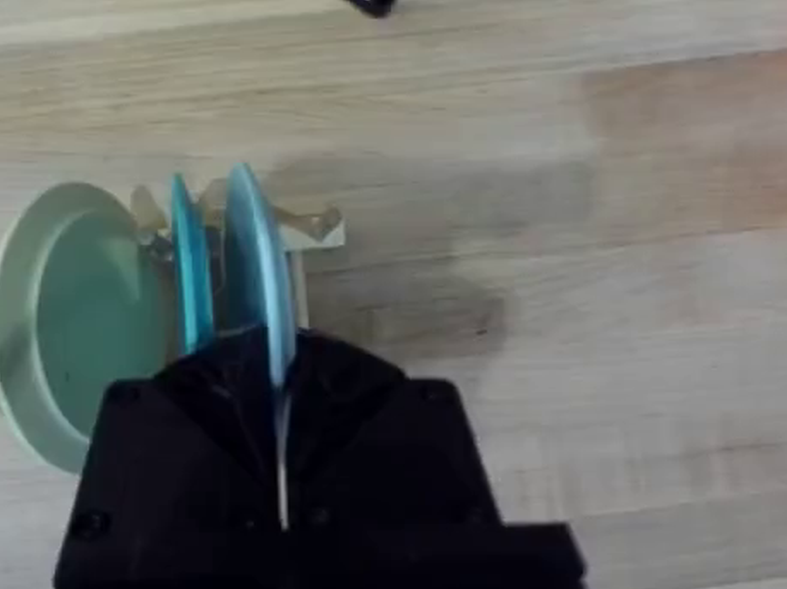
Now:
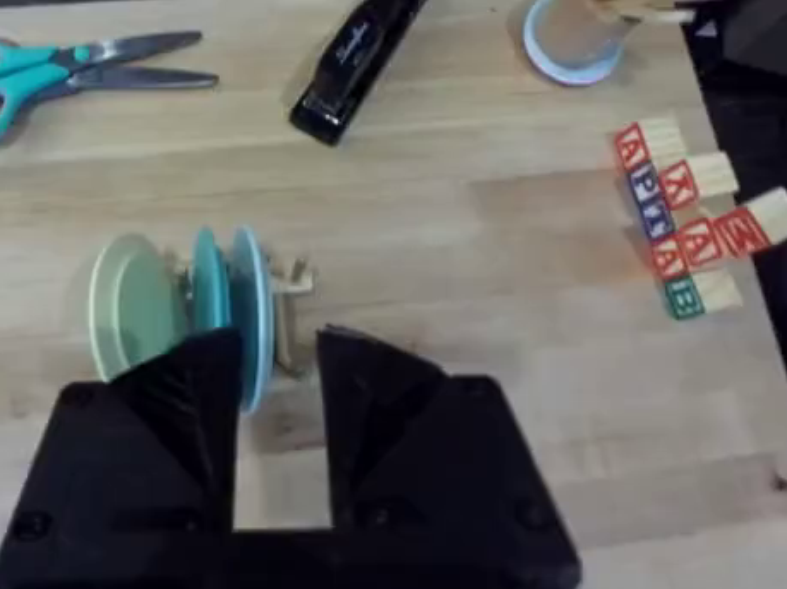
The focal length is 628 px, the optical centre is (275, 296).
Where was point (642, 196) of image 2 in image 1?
out of view
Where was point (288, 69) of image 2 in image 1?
out of view
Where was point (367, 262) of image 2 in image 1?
[427, 200]
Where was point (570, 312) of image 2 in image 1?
[711, 270]
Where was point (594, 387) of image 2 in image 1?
[732, 376]
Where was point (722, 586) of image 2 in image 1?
out of view
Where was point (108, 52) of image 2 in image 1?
out of view
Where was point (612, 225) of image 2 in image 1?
out of view
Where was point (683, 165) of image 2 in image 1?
out of view
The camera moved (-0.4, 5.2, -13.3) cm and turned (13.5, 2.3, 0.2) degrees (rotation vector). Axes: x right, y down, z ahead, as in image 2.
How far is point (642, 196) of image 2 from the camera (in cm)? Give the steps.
Same point in image 1: out of view, so can't triangulate
Depth by eye ≈ 47.5 cm
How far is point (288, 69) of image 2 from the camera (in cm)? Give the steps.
Same point in image 1: out of view, so can't triangulate
Depth by eye ≈ 48.7 cm
